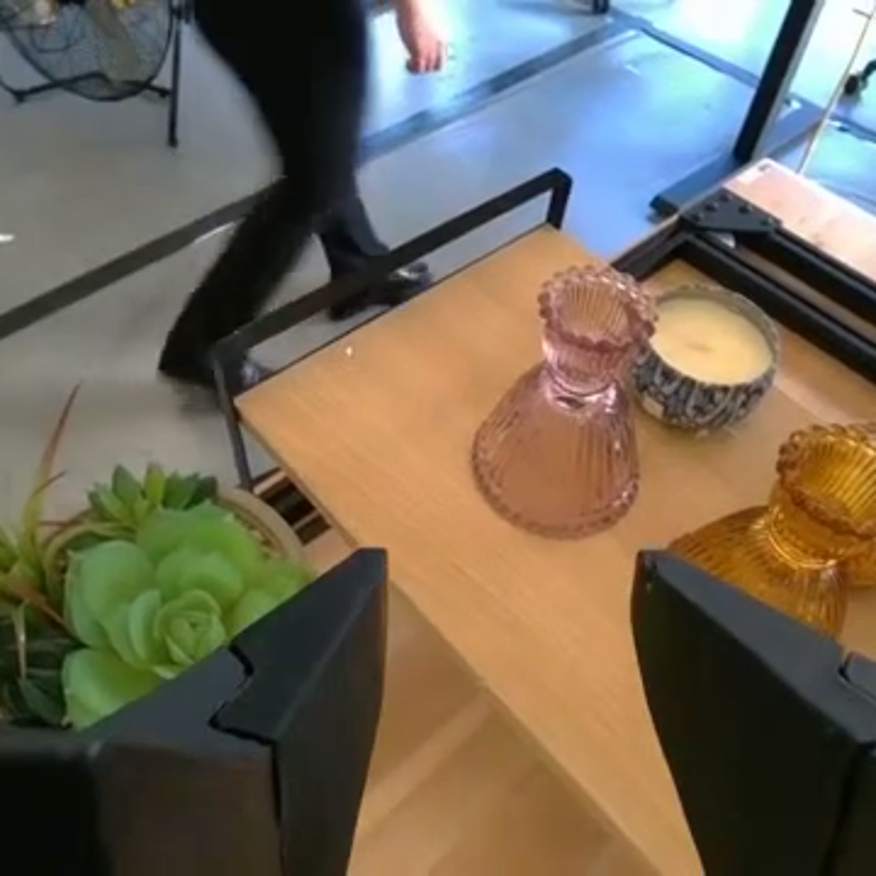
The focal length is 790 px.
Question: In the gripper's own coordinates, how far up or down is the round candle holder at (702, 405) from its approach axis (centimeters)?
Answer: down by 4.0

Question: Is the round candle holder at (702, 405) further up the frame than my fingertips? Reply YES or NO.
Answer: YES

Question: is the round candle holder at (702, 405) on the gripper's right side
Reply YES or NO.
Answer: YES

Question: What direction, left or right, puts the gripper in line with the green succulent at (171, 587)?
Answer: left

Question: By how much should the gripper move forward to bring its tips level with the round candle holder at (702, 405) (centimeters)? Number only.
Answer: 21.5

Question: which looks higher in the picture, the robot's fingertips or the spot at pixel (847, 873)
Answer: the robot's fingertips

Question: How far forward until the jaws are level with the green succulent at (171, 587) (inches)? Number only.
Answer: 5.8

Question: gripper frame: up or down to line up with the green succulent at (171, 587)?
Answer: down

